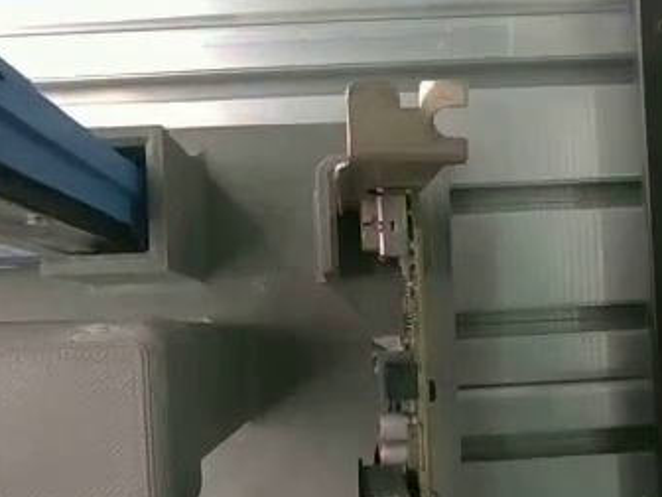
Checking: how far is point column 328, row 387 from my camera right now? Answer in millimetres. 240 millimetres
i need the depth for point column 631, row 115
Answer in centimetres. 25.0 centimetres
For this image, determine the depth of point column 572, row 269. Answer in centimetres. 24.6 centimetres
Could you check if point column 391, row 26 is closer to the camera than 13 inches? Yes
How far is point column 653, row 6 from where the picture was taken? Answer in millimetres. 235 millimetres
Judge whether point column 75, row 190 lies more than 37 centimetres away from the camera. No
